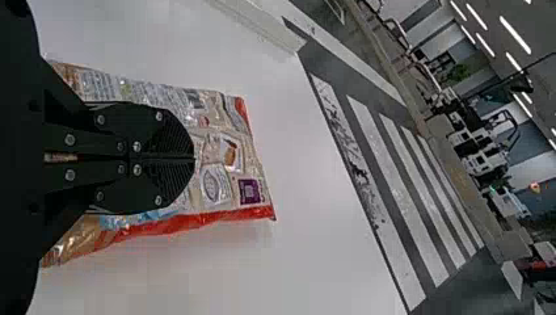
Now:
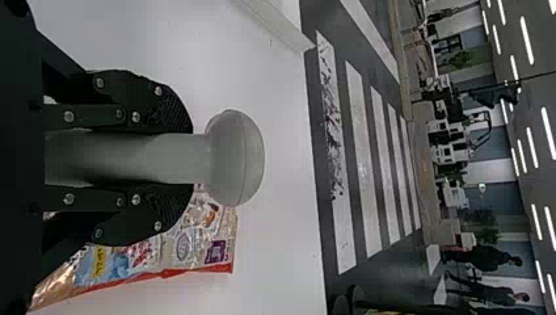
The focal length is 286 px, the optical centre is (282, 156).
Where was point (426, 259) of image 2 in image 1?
[506, 280]
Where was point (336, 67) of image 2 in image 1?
[339, 103]
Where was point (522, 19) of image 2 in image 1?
[502, 18]
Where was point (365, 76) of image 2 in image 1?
[370, 106]
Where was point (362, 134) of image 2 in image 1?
[385, 159]
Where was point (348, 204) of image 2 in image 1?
[394, 231]
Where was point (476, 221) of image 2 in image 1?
[546, 227]
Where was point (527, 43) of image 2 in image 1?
[517, 37]
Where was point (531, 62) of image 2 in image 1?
[529, 52]
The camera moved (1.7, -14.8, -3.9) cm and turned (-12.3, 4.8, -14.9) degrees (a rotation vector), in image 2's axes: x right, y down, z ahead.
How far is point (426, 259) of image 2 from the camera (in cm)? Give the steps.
In image 1: (506, 280)
Lens distortion: small
Corrected for the turn = (506, 280) rotated by (12.3, -4.8, 14.9) degrees = (428, 251)
Shift in y = 251 - 259 = -8 px, too small to triangulate
Depth by eye ~ 575.4 cm
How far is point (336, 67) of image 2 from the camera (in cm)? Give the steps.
In image 1: (339, 103)
Lens distortion: small
Corrected for the turn = (339, 103) rotated by (12.3, -4.8, 14.9) degrees = (338, 52)
Shift in y = 52 - 67 = -15 px
Pixels from centre = 52 - 156 = -104 px
Depth = (focal length * move down - pixels from centre * move ahead) / shift = (286 * (-14.8) - (-104) * (-3.9)) / (-15) = (-4232.8 - 405.6) / (-15) = -4638.4 / (-15) = 309.2 cm
